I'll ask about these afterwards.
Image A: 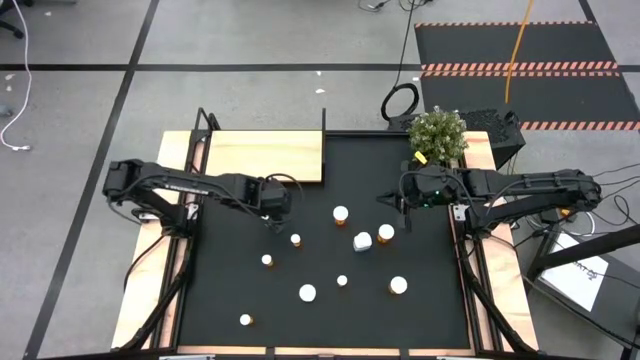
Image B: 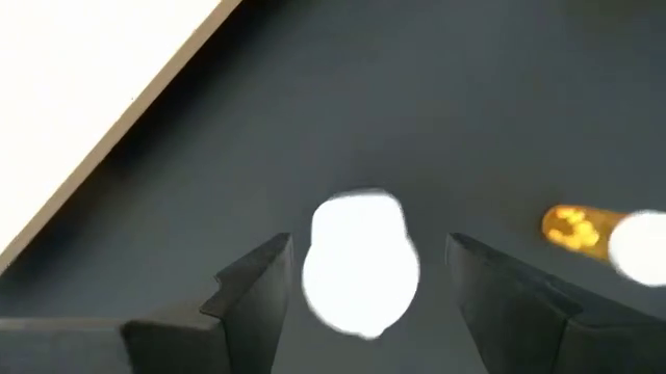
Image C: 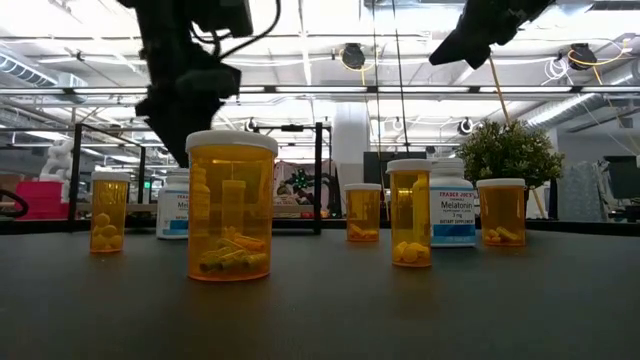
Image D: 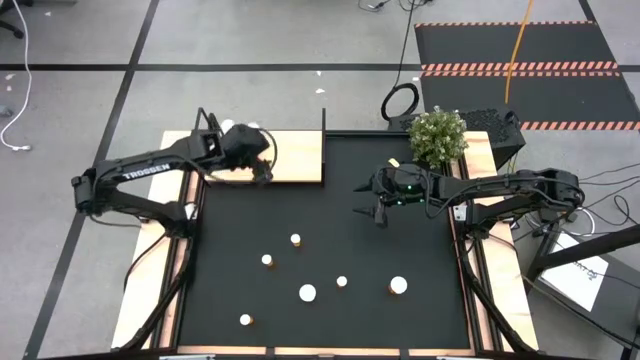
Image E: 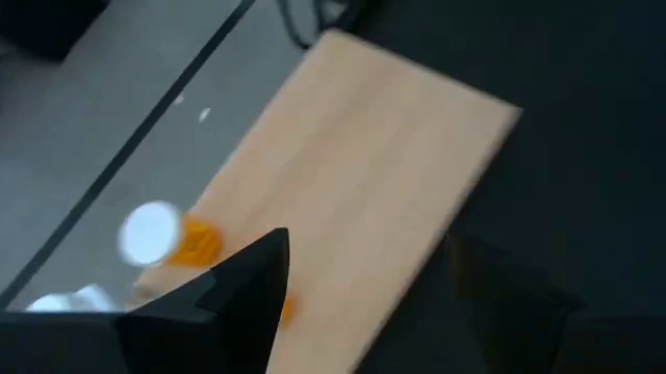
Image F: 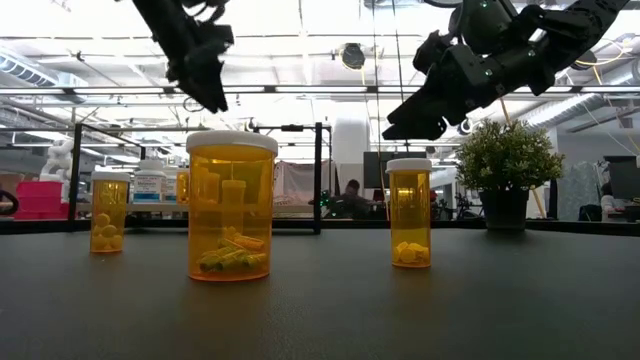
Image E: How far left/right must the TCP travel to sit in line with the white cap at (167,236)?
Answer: Left 12.5 centimetres.
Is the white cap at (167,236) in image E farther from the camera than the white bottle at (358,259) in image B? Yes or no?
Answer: Yes.
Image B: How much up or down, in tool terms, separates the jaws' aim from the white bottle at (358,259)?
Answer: Down 0.9 centimetres.
